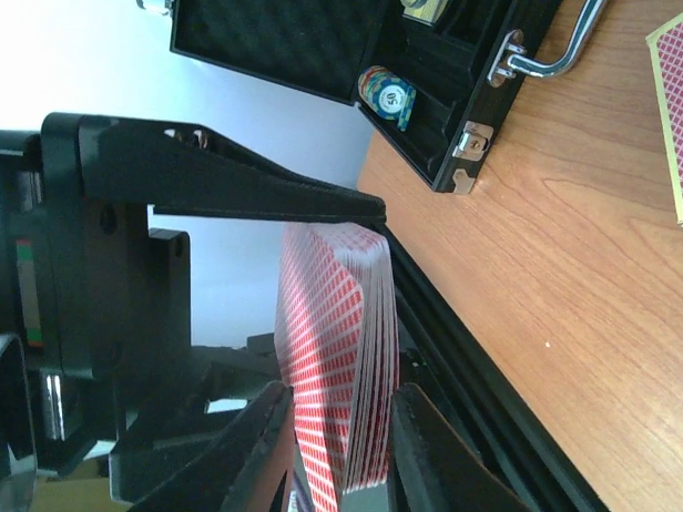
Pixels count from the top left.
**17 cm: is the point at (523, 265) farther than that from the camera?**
Yes.

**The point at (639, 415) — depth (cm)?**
20.8 cm.

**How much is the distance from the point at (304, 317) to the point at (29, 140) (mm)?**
84 mm.

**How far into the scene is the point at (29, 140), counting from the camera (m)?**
0.104 m.

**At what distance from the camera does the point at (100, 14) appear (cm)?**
43.3 cm.

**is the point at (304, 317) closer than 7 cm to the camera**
No.

